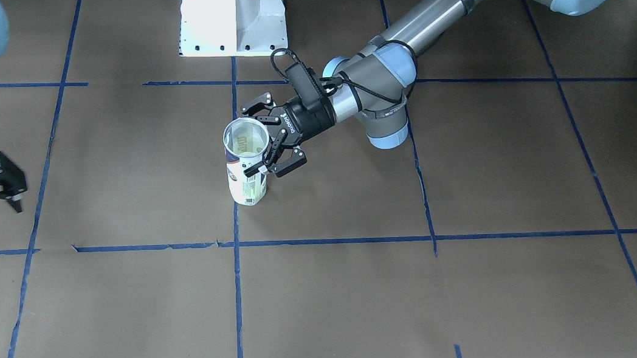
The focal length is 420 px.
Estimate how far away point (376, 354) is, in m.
0.76
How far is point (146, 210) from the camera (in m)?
0.85
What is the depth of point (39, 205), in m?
0.85
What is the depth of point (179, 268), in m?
0.81
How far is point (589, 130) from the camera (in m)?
0.99
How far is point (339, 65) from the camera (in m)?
0.85
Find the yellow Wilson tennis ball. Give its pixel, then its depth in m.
(243, 141), 0.759 m
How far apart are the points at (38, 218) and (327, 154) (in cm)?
61.4
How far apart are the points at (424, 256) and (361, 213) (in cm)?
15.1
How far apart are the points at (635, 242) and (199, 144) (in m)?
0.94
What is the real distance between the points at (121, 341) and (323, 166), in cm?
52.9
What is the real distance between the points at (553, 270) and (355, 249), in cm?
40.0
